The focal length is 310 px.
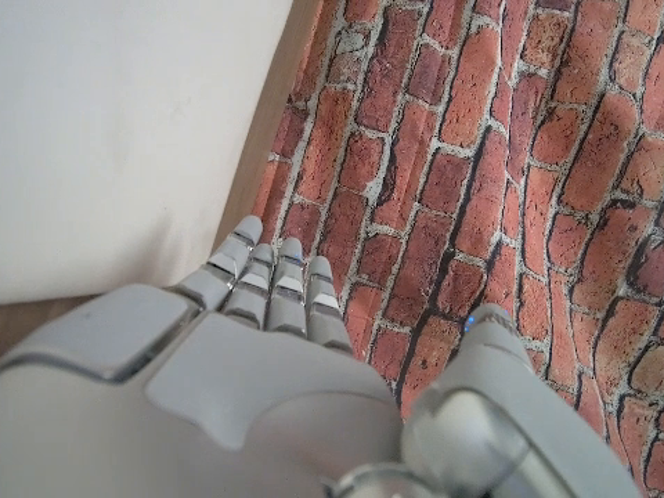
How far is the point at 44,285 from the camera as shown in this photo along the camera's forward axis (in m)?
0.121

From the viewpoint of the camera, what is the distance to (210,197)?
0.900ft

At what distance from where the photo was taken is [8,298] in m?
0.107

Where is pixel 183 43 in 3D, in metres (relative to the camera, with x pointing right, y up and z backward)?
(-0.083, 0.105, -0.170)

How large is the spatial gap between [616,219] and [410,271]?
0.374m

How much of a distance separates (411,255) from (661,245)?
43.3cm

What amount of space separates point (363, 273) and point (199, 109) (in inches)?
15.50

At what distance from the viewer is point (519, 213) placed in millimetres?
565

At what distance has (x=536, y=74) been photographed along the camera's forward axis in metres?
0.595

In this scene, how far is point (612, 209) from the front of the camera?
569 mm

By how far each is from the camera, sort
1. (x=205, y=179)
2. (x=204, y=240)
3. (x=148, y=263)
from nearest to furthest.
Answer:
(x=148, y=263), (x=205, y=179), (x=204, y=240)

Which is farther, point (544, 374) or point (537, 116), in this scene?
point (537, 116)

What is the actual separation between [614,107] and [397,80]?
1.219ft

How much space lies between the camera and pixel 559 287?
0.590m

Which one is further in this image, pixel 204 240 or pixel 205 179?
pixel 204 240

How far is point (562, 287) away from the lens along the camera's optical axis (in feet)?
1.950

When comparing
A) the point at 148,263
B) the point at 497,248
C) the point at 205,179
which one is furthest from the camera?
the point at 497,248

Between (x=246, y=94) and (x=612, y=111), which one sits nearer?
(x=246, y=94)

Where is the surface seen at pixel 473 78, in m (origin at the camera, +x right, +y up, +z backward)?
(0.234, 0.261, -0.533)

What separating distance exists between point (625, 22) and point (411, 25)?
38.1 centimetres

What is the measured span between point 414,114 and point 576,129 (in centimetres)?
30.0

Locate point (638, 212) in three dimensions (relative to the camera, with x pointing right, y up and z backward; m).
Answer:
(0.523, 0.057, -0.557)

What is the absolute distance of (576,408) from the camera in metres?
0.538
